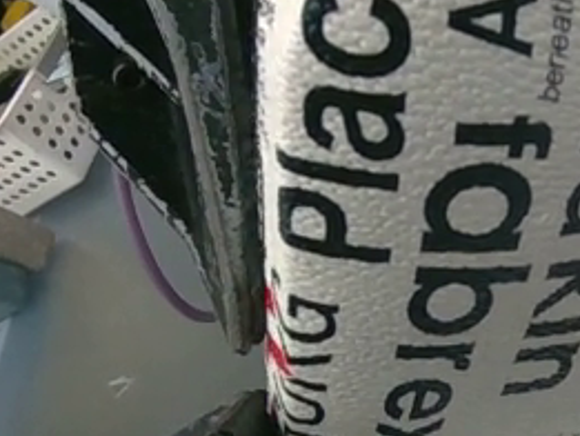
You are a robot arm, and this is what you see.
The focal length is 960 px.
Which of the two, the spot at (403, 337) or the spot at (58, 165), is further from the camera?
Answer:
the spot at (58, 165)
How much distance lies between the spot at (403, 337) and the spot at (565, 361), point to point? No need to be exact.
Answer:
around 2 cm
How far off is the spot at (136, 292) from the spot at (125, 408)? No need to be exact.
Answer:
around 10 cm
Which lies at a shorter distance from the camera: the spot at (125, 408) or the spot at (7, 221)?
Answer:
the spot at (125, 408)
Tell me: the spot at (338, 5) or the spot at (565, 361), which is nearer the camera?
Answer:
the spot at (338, 5)
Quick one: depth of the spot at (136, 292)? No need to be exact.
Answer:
around 74 cm
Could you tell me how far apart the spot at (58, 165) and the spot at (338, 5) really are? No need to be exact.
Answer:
around 82 cm
